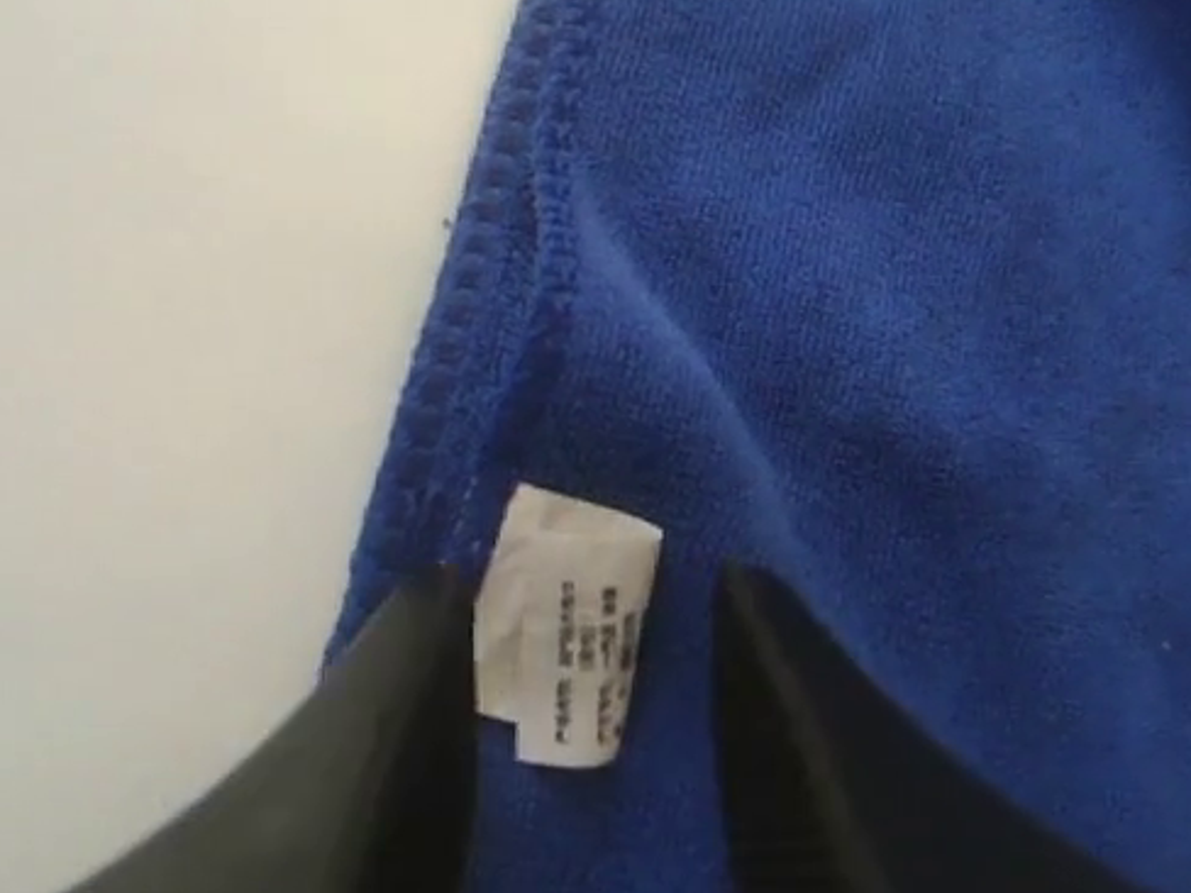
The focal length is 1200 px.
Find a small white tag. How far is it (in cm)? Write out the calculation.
Pixel: (572, 569)
Endpoints: (533, 761), (582, 502)
Size in the image = √((582 - 533)² + (761 - 502)²) = 264 px
True size ≈ 2.7 cm
Distance = focal length · true size / size in the image = 1200 · 2.7 / 264 = 12.3 cm
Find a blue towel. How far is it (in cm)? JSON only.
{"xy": [909, 235], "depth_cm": 15.1}
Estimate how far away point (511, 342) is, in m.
0.13
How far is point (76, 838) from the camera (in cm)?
12.1
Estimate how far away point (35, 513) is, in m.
0.13
